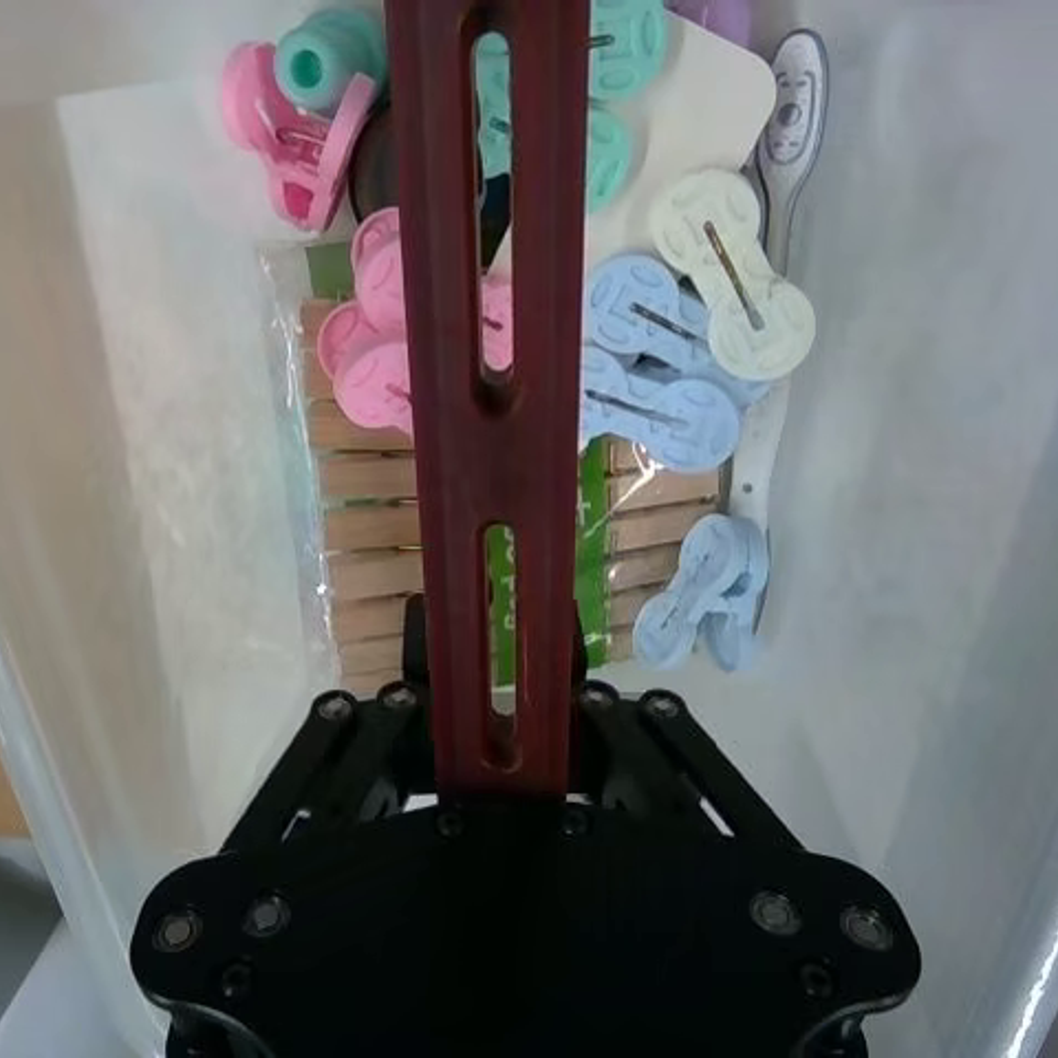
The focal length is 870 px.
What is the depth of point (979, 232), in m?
0.210
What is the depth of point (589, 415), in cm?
22.9
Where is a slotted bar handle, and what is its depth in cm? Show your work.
Pixel: (494, 439)
Opposite edges: (413, 397), (578, 397)
Apparent span = 578 - 413 = 165 px
True span ≈ 2.0 cm
Depth = focal length * true span / apparent span = 870 * 2.0 / 165 = 10.5 cm
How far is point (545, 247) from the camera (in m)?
0.096
